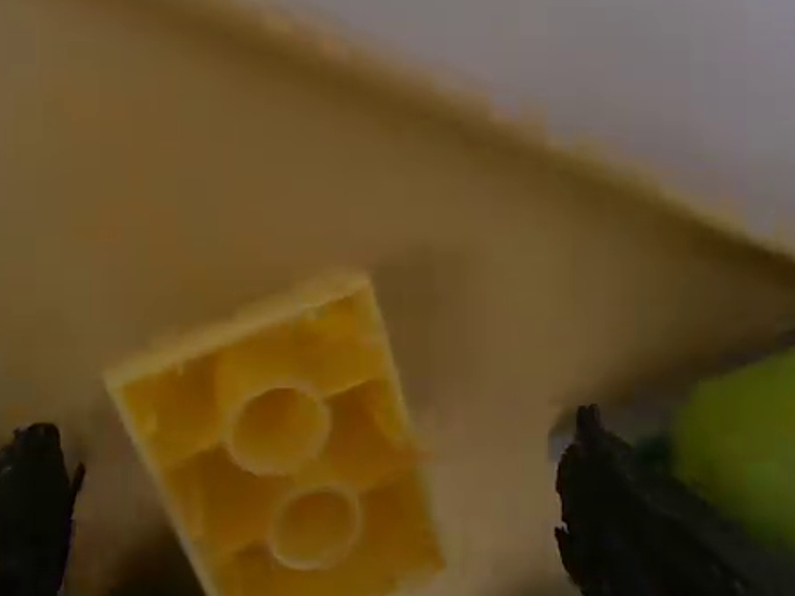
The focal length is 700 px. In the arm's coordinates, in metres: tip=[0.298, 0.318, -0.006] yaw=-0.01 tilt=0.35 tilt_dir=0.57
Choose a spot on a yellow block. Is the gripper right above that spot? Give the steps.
Yellow block: at (276, 427)
Going straight down, the gripper lands at: (310, 465)
Offset right in the image ≈ -0.005 m
Offset up in the image ≈ 0.008 m
Image right, in the arm's axes = (cos(yaw), sin(yaw)) = (cos(-0.01), sin(-0.01)) = (1.000, -0.010)
Image up, in the arm's axes = (-sin(yaw), cos(yaw)) = (0.010, 1.000)
Move = offset right × image right + offset up × image up = -0.005 × (1.000, -0.010) + 0.008 × (0.010, 1.000) = (-0.005, 0.008) m
Goal = tip + move = (0.298, 0.318) + (-0.005, 0.008) = (0.293, 0.326) m
Length of the move = √((-0.005)² + 0.008²) = 0.009 m
Lined up (within 0.02 m)? 0.009 < 0.02, so yes
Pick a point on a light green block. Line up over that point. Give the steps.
Light green block: at (781, 449)
Going straight down, the gripper lands at: (310, 465)
Offset right in the image ≈ 0.063 m
Offset up in the image ≈ 0.001 m
Image right, in the arm's axes = (cos(yaw), sin(yaw)) = (cos(-0.01), sin(-0.01)) = (1.000, -0.010)
Image up, in the arm's axes = (-sin(yaw), cos(yaw)) = (0.010, 1.000)
Move = offset right × image right + offset up × image up = 0.063 × (1.000, -0.010) + 0.001 × (0.010, 1.000) = (0.063, 0.000) m
Goal = tip + move = (0.298, 0.318) + (0.063, 0.000) = (0.361, 0.318) m
Length of the move = √(0.063² + 0.000²) = 0.063 m
Lined up before the move (within 0.02 m)? 0.063 ≥ 0.02, so no
